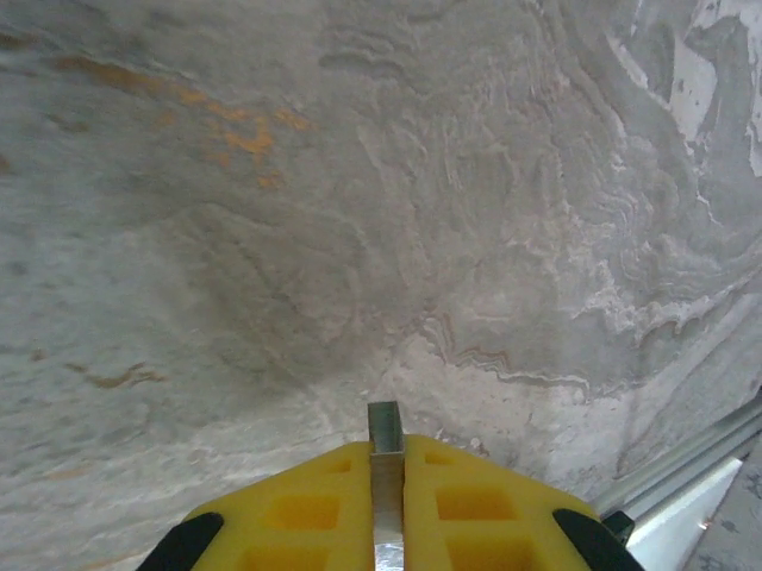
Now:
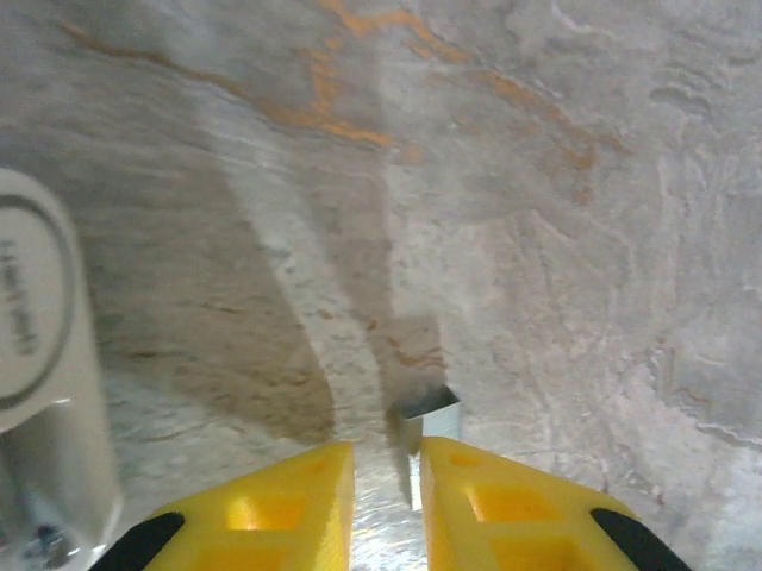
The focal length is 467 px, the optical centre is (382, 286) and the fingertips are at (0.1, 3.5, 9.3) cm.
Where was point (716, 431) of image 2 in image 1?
[522, 378]
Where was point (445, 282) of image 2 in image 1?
[121, 295]
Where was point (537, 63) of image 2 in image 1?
[147, 41]
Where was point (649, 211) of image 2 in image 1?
[365, 184]
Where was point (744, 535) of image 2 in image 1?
[581, 458]
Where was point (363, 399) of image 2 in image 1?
[63, 431]
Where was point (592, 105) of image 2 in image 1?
[244, 82]
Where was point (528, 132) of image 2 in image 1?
[165, 121]
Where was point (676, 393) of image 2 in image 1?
[465, 353]
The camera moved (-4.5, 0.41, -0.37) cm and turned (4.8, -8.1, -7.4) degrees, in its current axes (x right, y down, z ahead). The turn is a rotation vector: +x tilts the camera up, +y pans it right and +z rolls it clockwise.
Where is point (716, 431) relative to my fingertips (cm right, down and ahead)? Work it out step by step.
In image 1: (522, 378)
Lens distortion: small
Corrected for the turn = (522, 378) rotated by (-4.8, 8.1, 7.4) degrees = (585, 449)
Disparity in x = 585 - 716 = -131 px
Pixels from centre = 585 - 382 = 203 px
Depth = (focal length * move right - pixels from centre * move ahead) / disparity = (467 * (-4.5) - 203 * (-0.37)) / (-131) = (-2101.5 - (-75.11)) / (-131) = -2026.39 / (-131) = 15.5 cm
Right of the camera ~ 11.3 cm
Down from the camera ~ 4.9 cm
Offset = (right, down, depth) - fingertips = (11.3, 4.9, 15.5) - (0.1, 3.5, 9.3) = (11.2, 1.4, 6.2) cm
If I closed now, would that point be between the fingertips? no
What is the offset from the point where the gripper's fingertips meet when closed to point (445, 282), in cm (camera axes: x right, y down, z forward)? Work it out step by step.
In image 1: (121, 295)
Lens distortion: small
Corrected for the turn = (121, 295) rotated by (-4.8, 8.1, 7.4) degrees = (200, 305)
Disparity in x = 200 - 445 = -245 px
Pixels from centre = 200 - 382 = -182 px
Depth = (focal length * move right - pixels from centre * move ahead) / disparity = (467 * (-4.5) - (-182) * (-0.37)) / (-245) = (-2101.5 - 67.34) / (-245) = -2168.84 / (-245) = 8.9 cm
Right of the camera = (x - centre x) * depth / focal length = (445 - 382) * 8.9 / 467 = 1.2 cm
Down from the camera = (y - centre y) * depth / focal length = (282 - 286) * 8.9 / 467 = -0.1 cm
Offset = (right, down, depth) - fingertips = (1.2, -0.1, 8.9) - (0.1, 3.5, 9.3) = (1.1, -3.6, -0.4) cm
If I closed now, would that point be between the fingertips? no
